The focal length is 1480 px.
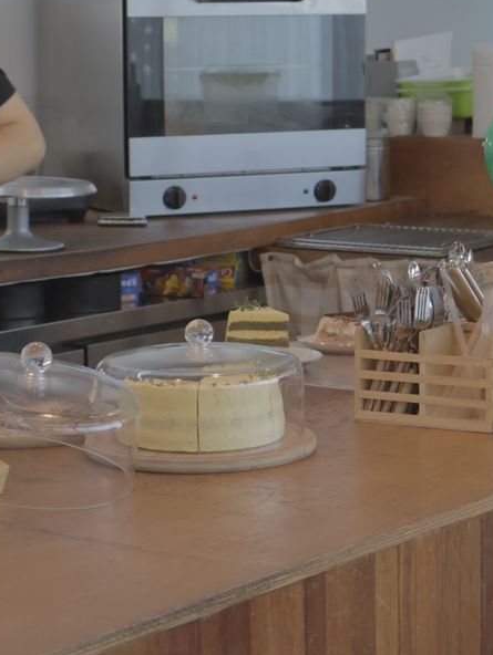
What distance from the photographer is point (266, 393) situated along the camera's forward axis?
1.68m

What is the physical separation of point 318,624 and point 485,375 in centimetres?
54

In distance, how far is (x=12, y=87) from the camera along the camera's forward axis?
2396mm

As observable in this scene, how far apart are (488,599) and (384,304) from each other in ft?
1.53

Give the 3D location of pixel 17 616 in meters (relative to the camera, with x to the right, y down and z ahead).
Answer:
(-0.18, 0.23, 1.19)

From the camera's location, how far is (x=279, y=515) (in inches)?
58.2

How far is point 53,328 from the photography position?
121 inches

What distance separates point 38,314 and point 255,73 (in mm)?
1016

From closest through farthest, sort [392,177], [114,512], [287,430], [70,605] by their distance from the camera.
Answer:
1. [70,605]
2. [114,512]
3. [287,430]
4. [392,177]

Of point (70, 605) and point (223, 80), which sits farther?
point (223, 80)

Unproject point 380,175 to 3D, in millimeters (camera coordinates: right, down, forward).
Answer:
(372, -423, 4104)

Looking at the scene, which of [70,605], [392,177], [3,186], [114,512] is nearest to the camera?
[70,605]

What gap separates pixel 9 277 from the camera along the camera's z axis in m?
2.96

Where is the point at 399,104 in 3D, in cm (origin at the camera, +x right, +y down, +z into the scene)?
(44, -64, 425)

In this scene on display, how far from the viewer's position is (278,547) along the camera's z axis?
1374 mm

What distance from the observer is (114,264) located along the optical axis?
316cm

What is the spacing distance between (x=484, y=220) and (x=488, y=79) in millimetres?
378

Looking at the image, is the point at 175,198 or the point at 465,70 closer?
the point at 175,198

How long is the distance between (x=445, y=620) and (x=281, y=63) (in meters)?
2.49

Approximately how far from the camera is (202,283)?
3406mm

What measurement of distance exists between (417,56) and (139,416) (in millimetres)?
3206

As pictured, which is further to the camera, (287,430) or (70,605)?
(287,430)

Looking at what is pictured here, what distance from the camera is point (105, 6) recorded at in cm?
358
